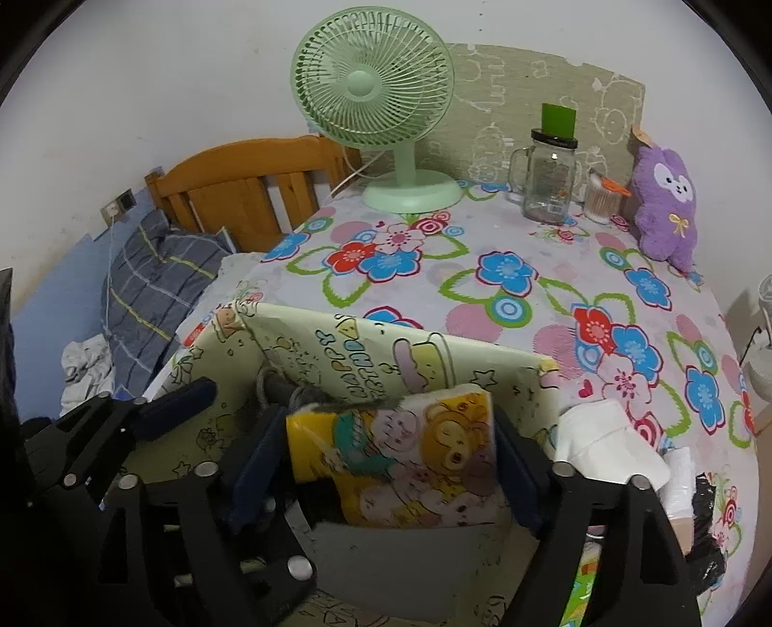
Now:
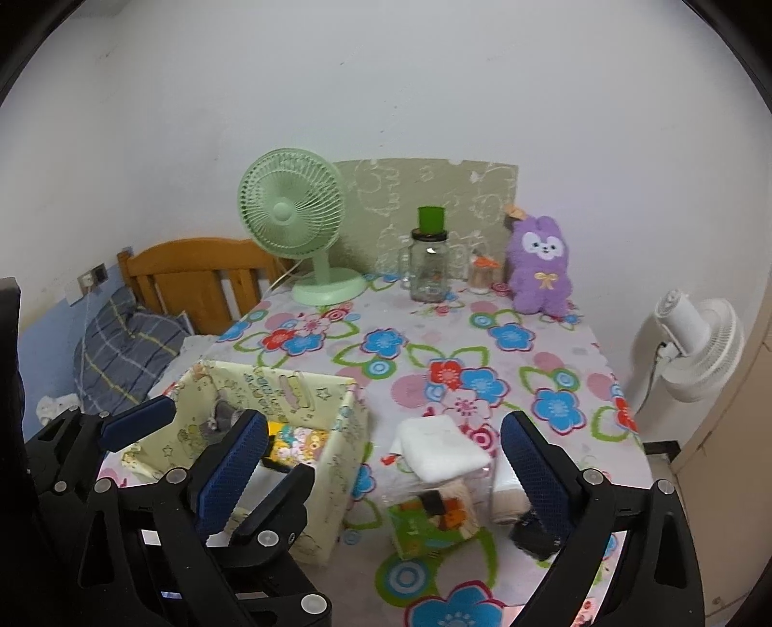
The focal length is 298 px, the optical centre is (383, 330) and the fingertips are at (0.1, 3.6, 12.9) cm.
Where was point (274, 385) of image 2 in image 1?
[380, 355]
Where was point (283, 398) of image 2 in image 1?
[395, 377]
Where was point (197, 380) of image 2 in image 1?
[225, 338]
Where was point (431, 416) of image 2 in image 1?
[596, 399]
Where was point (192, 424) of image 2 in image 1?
[221, 415]
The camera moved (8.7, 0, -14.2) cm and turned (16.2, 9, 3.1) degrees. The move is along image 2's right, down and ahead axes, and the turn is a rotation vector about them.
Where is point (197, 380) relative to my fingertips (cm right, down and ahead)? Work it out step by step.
In image 1: (225, 338)
Lens distortion: too large to triangulate
Estimated depth: about 28.7 cm
Right of the camera: about -21.1 cm
Down from the camera: about 5.7 cm
From the fingertips = (right, down, depth) - fingertips = (-21.1, 5.7, 28.7) - (0.1, 3.6, 12.9) = (-21.2, 2.1, 15.8) cm
If I closed now, would that point be between the fingertips? no
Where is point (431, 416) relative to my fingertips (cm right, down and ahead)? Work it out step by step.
In image 1: (596, 399)
Lens distortion: too large to triangulate
Estimated depth: about 31.8 cm
Right of the camera: about 5.3 cm
Down from the camera: about 9.6 cm
From the fingertips = (right, down, depth) - fingertips = (5.3, 9.6, 31.8) - (0.1, 3.6, 12.9) = (5.2, 6.0, 18.9) cm
If I closed now, would that point be between the fingertips? no
